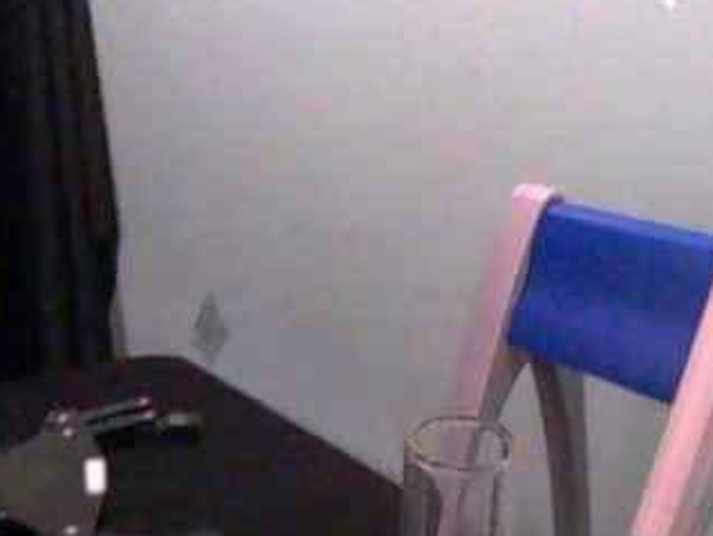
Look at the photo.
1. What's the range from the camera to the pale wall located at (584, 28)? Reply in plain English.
It's 50.5 cm away.
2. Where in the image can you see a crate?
I can't spot any crate.
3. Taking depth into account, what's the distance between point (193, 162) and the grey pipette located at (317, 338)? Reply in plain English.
I'd need a view that shows the grey pipette, and this one doesn't.
